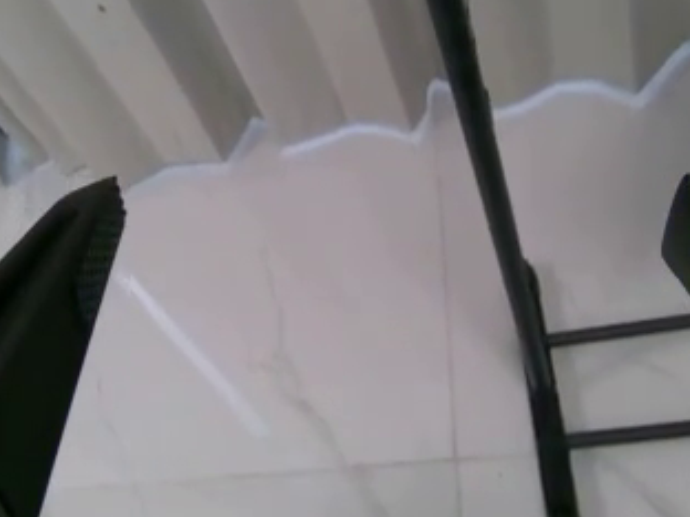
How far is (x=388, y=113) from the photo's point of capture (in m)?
1.185

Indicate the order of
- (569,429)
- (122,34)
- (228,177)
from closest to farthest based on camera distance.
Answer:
(569,429), (122,34), (228,177)

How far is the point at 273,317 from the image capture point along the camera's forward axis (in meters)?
1.123

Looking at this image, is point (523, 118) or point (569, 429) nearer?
point (569, 429)

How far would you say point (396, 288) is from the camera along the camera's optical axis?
42.94 inches

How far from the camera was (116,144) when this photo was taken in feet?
4.149

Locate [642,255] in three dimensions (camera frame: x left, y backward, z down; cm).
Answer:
(-41.7, -101.0, -0.5)

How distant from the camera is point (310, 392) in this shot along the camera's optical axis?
1.032 meters

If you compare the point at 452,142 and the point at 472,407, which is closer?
the point at 472,407

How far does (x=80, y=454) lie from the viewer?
107.7 cm

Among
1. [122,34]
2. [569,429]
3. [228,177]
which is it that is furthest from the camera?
[228,177]

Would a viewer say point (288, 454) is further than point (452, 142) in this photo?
No

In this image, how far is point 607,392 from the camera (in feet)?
3.020

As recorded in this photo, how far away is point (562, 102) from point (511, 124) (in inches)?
3.57

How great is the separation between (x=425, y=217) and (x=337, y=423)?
356mm

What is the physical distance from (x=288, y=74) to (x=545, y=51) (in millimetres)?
410

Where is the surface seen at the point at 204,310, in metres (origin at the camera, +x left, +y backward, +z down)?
(0.230, -1.169, 0.085)

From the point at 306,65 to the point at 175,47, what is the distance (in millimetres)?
210

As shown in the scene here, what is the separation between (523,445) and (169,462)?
1.610ft

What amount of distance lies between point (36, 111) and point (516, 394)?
3.010 ft

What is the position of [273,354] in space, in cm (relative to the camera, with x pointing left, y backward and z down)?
(10.9, -108.7, 14.5)

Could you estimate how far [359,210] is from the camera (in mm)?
1189

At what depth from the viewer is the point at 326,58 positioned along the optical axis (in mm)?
1119
